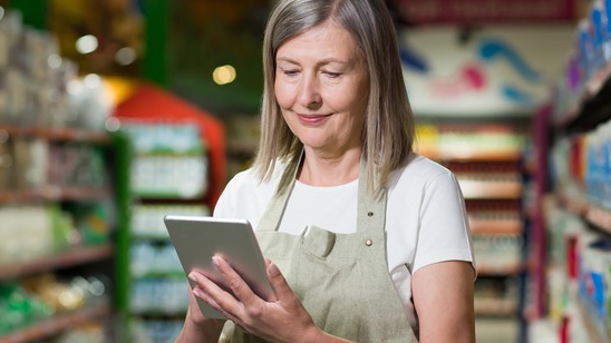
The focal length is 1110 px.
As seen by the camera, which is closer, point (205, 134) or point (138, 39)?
point (205, 134)

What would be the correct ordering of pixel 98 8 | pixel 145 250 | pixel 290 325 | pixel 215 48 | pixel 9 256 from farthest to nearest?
pixel 215 48, pixel 98 8, pixel 145 250, pixel 9 256, pixel 290 325

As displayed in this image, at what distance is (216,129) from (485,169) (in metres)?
5.12

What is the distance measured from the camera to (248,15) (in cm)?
1452

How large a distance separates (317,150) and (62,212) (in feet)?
16.5

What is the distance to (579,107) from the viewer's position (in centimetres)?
467

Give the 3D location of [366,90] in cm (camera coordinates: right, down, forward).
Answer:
(12, -15, 213)

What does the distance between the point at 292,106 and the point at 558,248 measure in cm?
411

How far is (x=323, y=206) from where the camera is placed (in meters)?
2.20

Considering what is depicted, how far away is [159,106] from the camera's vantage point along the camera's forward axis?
979cm

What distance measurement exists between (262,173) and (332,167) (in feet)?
0.49

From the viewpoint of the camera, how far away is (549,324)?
6332 millimetres

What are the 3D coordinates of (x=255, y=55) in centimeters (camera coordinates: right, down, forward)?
(-67, -157, 1500)

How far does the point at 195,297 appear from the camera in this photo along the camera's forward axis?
2117mm

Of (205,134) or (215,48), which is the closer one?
(205,134)

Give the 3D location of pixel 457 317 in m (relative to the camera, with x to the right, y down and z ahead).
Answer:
(0.27, 0.26, 1.99)

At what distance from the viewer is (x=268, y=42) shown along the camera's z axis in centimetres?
218

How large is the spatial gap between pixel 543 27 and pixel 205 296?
1175cm

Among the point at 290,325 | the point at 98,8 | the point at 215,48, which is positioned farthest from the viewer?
the point at 215,48

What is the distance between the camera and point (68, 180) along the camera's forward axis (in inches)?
261

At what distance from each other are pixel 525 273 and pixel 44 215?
583cm

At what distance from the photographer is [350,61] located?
6.85 ft
